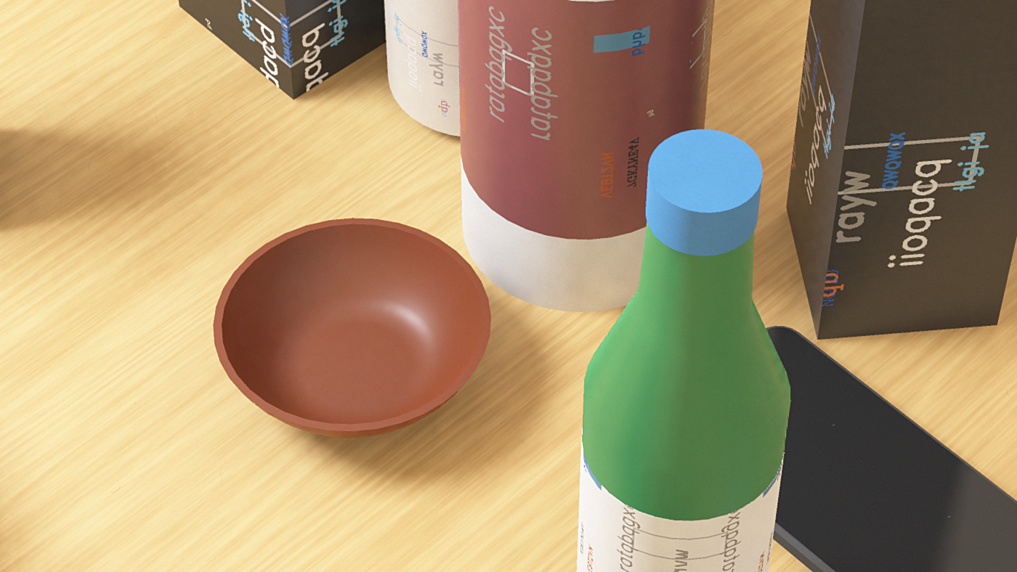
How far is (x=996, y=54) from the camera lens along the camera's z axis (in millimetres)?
844

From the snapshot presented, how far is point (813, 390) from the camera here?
922 millimetres

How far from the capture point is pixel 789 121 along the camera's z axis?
102.0 cm

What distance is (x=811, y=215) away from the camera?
93.8 centimetres

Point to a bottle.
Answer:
(686, 382)

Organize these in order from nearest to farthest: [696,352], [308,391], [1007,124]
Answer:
[696,352] < [1007,124] < [308,391]

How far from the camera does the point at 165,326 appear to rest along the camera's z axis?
0.952 meters

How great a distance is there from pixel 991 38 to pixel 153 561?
32.8 cm

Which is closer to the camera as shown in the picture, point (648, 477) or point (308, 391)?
point (648, 477)

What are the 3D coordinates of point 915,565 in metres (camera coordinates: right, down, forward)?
(0.136, 0.094, 0.873)

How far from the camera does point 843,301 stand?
0.932m

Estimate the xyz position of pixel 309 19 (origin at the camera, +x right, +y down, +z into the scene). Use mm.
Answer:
(-77, -102, 1003)

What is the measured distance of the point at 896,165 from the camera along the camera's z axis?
0.880 metres

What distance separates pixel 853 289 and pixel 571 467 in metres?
0.119

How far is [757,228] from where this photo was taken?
98.3cm

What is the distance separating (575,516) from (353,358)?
103 mm

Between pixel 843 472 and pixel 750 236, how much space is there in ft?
0.739
